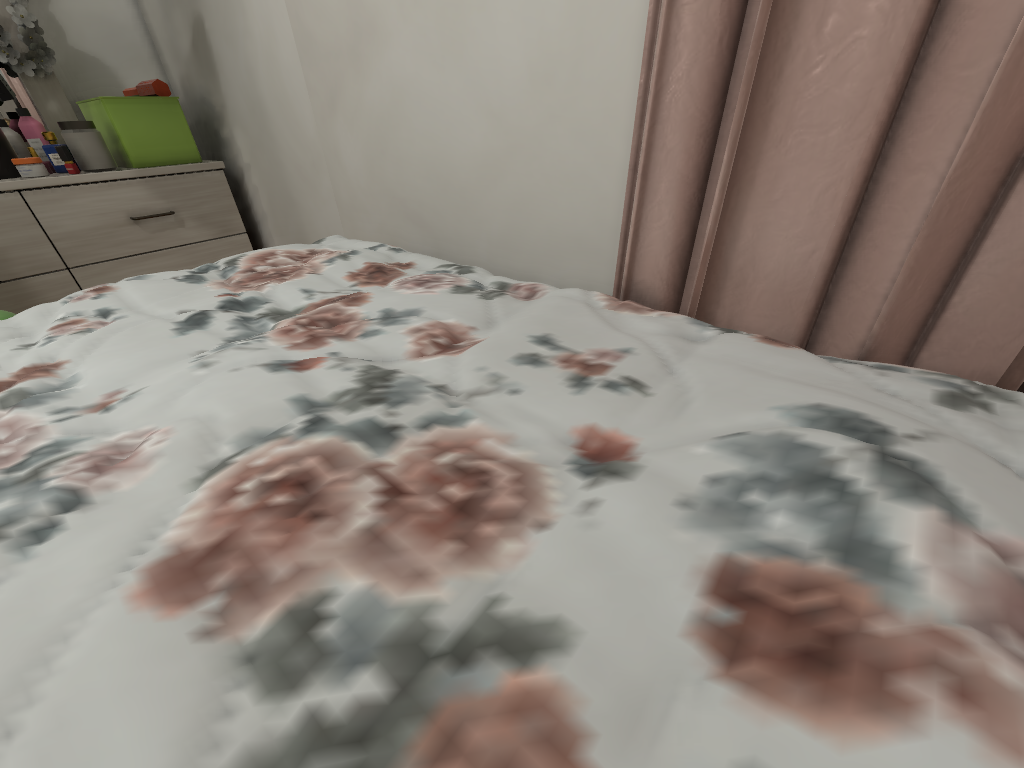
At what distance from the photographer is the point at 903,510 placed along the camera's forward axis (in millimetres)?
232

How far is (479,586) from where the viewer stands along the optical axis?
8.98 inches

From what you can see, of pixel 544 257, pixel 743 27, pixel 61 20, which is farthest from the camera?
pixel 61 20

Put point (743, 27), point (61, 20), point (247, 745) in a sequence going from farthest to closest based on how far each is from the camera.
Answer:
point (61, 20) → point (743, 27) → point (247, 745)

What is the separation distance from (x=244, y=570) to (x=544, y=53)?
788 mm

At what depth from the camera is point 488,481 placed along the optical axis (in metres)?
0.285

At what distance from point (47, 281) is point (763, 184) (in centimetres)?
182.6

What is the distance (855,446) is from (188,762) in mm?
397

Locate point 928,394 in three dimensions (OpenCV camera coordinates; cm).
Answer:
(36.3, 0.9, 35.8)

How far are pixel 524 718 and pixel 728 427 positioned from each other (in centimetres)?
24.9

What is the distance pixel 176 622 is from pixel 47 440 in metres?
0.288

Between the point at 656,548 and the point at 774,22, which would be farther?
the point at 774,22

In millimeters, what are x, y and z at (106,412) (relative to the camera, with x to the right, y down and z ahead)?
(-390, 27, 396)

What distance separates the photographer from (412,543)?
0.809ft

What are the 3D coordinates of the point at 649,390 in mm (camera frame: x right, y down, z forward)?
(128, 6, 382)

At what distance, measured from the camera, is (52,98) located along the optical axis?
1.319m

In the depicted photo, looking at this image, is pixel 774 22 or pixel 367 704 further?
pixel 774 22

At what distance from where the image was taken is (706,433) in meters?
0.324

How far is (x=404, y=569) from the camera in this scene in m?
0.233

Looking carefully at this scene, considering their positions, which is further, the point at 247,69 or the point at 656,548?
the point at 247,69

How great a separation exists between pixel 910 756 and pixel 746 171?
553 millimetres

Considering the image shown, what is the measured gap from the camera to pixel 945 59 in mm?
380

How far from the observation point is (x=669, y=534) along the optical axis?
24.2 centimetres
